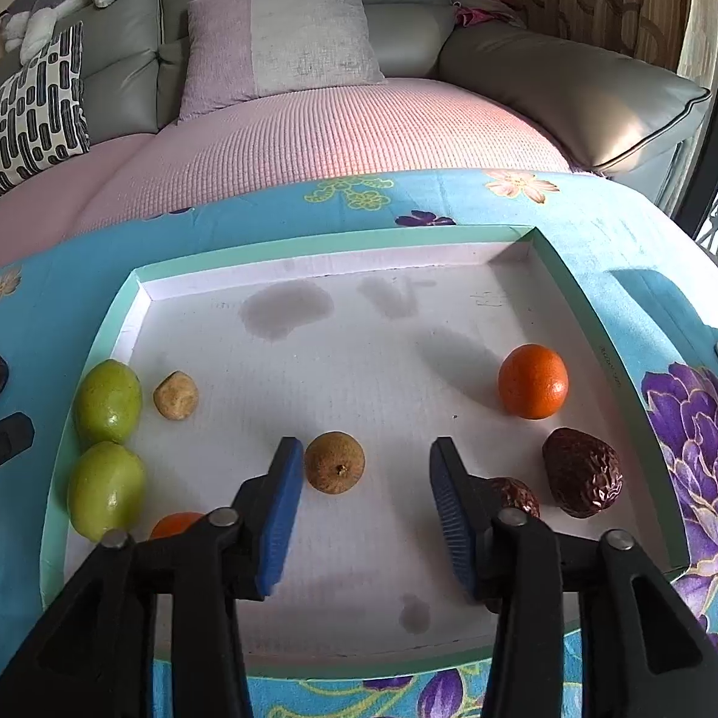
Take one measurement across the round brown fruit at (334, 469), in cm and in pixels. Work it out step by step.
Real size ≈ 2.7 cm
Edges: (334, 431), (334, 494)
Size in the image = 494 - 431 = 63 px
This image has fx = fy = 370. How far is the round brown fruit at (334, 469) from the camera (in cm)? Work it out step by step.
Depth = focal length * real size / size in the image = 370 * 2.7 / 63 = 15.9 cm
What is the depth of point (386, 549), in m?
0.141
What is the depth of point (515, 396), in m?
0.161
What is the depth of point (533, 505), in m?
0.120
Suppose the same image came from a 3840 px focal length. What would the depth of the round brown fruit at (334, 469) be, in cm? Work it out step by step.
Depth = focal length * real size / size in the image = 3840 * 2.7 / 63 = 164.6 cm
